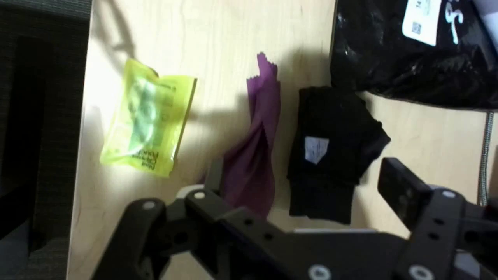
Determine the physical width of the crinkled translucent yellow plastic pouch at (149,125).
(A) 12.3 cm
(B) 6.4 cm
(B) 6.4 cm
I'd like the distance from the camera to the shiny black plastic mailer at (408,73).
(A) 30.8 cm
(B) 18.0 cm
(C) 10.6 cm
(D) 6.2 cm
(A) 30.8 cm
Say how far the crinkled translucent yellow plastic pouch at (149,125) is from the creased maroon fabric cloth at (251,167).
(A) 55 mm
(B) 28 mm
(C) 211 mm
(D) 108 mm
(D) 108 mm
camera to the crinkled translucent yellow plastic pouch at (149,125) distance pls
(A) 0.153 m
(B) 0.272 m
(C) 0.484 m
(B) 0.272 m
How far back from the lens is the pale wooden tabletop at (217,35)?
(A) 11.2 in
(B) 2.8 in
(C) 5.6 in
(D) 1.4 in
(A) 11.2 in
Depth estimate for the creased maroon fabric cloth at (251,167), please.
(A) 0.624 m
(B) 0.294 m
(B) 0.294 m
